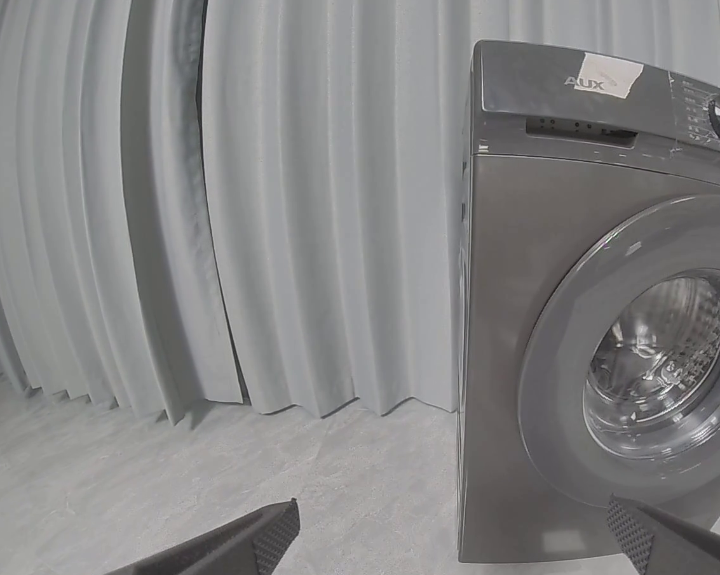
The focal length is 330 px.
distance from camera to the point at (537, 148) (cm) = 28.8
depth at the point at (618, 103) (cm) = 24.7
the point at (455, 376) or the point at (561, 109) farther away = point at (455, 376)
sensor-to-point at (534, 71) distance (cm) = 26.8
farther object (the point at (334, 219) | the point at (351, 509)) = point at (334, 219)
dist the point at (618, 103) to the point at (351, 509) (cm) = 88.8
distance from the point at (537, 148) to the point at (455, 376) (cm) = 77.2
